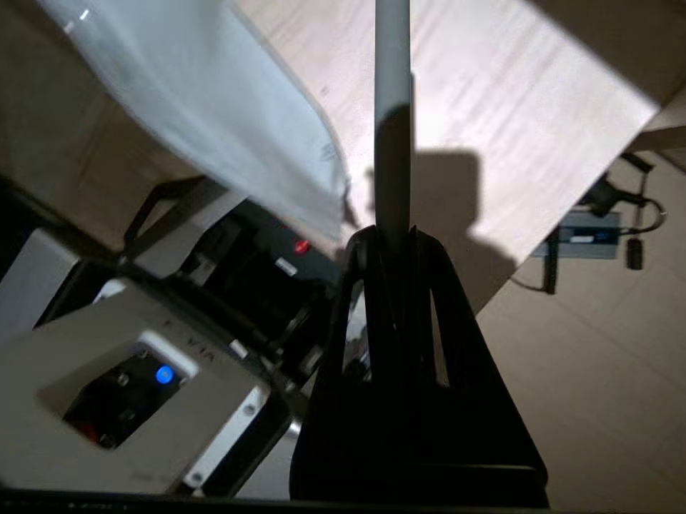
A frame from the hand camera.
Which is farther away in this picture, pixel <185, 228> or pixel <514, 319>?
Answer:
Pixel <514, 319>.
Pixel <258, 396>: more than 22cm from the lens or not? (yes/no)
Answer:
Yes.
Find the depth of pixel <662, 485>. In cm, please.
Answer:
Approx. 109.9cm.
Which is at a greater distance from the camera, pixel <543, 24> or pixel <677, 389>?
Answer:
Pixel <677, 389>.
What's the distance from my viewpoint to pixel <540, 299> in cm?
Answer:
Approx. 106.8cm.
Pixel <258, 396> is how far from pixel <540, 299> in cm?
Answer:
Approx. 82.3cm.
